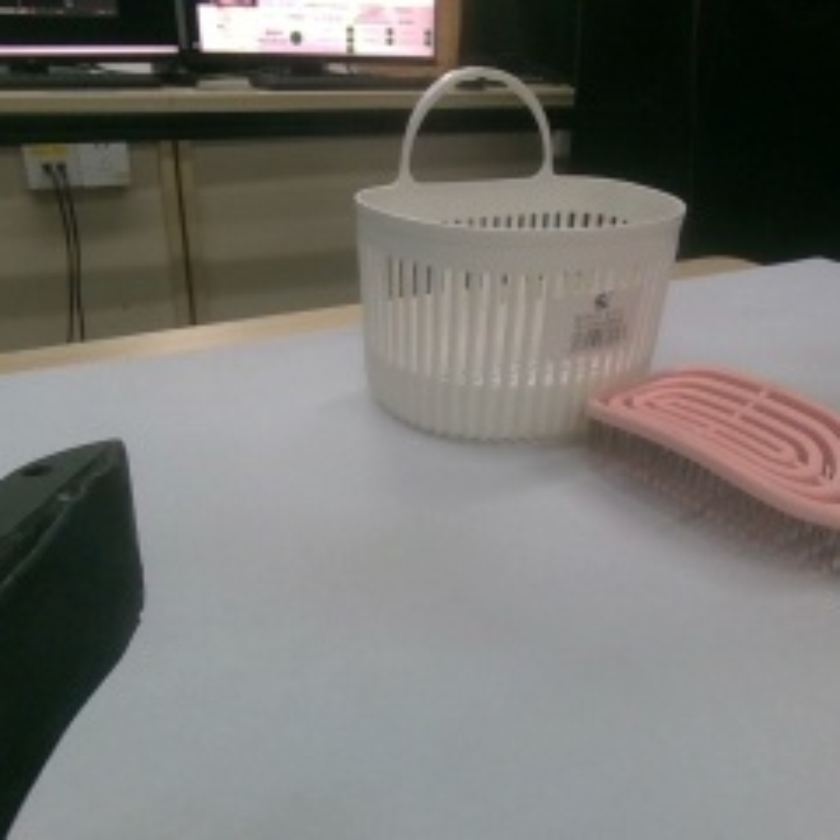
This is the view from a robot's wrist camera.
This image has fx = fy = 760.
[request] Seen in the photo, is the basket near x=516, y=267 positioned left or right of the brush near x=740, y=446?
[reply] Left
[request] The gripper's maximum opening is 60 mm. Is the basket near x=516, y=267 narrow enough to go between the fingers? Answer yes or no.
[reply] No
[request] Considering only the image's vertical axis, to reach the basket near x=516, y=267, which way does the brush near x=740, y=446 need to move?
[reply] Up
